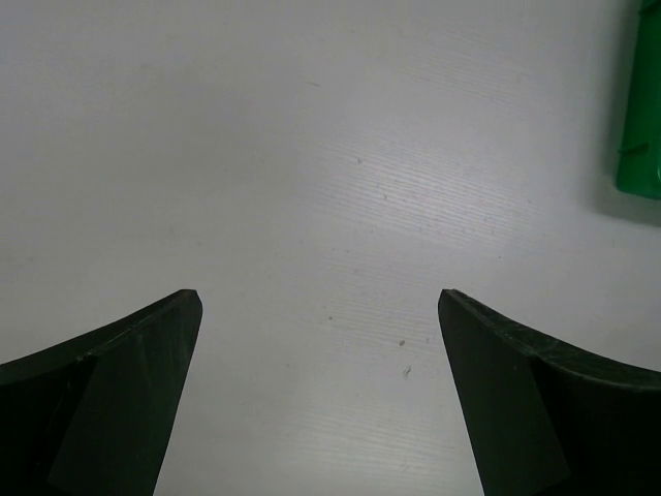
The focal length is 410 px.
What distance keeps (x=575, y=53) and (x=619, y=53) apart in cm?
4.9

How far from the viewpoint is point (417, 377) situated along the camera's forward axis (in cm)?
37.3

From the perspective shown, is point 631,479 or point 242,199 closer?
point 631,479

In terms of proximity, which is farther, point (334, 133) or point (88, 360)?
point (334, 133)

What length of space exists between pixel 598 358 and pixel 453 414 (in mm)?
325

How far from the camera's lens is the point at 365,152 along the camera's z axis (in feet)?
1.231

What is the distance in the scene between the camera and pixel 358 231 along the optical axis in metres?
0.372

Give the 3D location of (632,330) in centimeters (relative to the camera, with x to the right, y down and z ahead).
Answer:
(30.2, 7.7, 40.3)

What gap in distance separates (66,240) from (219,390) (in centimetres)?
18.2

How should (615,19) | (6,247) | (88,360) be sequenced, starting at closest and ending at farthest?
(88,360) → (6,247) → (615,19)

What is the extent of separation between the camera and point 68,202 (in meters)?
0.341

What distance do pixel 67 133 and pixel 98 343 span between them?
32.9 cm

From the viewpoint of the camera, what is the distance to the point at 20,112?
0.339 meters

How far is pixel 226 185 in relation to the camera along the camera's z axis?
1.175 feet

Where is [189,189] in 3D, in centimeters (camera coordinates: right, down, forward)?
(-12.6, -5.6, 35.4)

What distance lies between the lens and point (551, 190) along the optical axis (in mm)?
397

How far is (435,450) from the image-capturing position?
1.224 ft

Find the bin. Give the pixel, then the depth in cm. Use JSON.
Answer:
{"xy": [642, 124], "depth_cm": 38.2}
